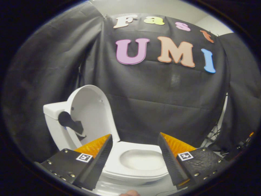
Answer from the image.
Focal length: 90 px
Query: what is distance of the open bowl near (142, 160) to the camera
Measure in millimeters.
Result: Somewhere near 377 millimetres.
Query: What's the depth to point (140, 55)? Measure in millimeters.
Result: I'd estimate 659 millimetres.
Query: Of the two, point (201, 92) and point (114, 49), which one is farther back?
Result: That would be point (114, 49).
Query: Point (148, 128) nearer to the lens than point (137, 157)? True or false?
Result: false
